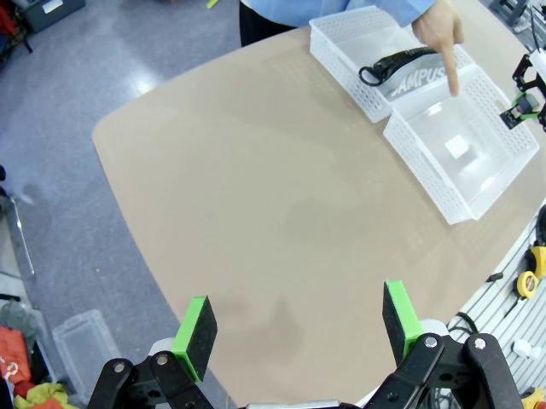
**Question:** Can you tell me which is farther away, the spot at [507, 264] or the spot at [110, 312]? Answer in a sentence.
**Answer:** Checking the spot at [507, 264] against the spot at [110, 312], the farther from the camera turns out to be the spot at [110, 312].

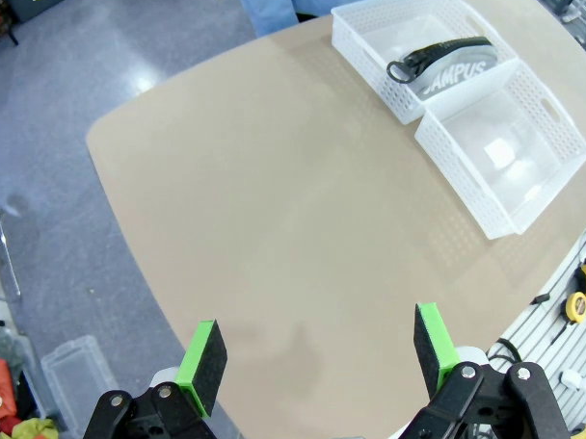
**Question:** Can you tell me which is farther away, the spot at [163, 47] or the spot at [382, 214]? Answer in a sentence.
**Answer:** Checking the spot at [163, 47] against the spot at [382, 214], the farther from the camera turns out to be the spot at [163, 47].

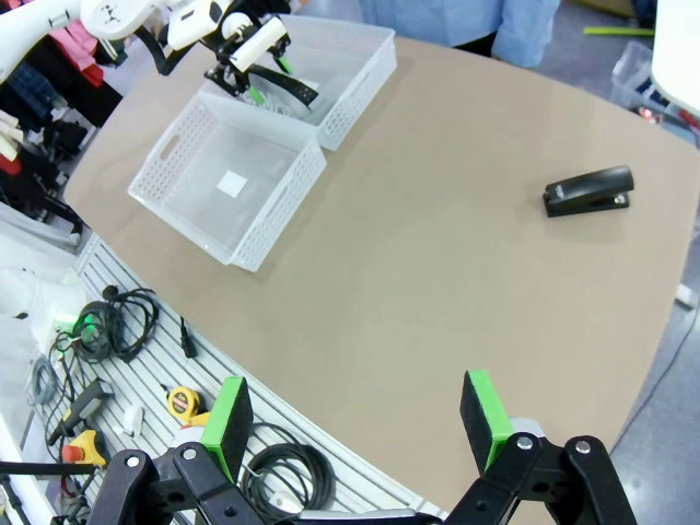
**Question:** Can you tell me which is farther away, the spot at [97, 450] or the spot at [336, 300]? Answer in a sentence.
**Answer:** Checking the spot at [97, 450] against the spot at [336, 300], the farther from the camera turns out to be the spot at [97, 450].

